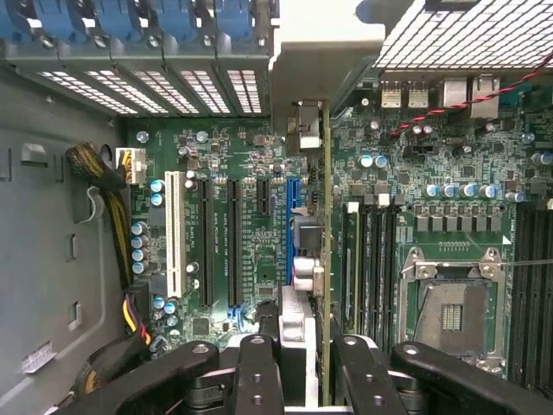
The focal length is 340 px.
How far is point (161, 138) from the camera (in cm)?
24.0
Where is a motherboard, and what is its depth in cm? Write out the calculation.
Position in the image: (427, 199)
Edge pixels: (133, 233), (518, 233)
Apparent span = 518 - 133 = 385 px
Physical span ≈ 27.4 cm
Depth = focal length · physical span / apparent span = 340 · 27.4 / 385 = 24.2 cm
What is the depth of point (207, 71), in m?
0.14
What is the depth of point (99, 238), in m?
0.22
